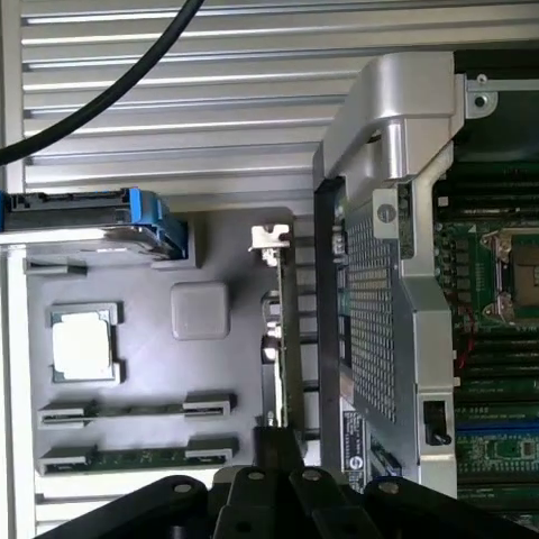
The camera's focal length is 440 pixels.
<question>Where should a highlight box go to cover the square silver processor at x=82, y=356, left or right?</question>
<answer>left</answer>
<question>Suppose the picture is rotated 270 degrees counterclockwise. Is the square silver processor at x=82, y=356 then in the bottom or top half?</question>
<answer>top</answer>
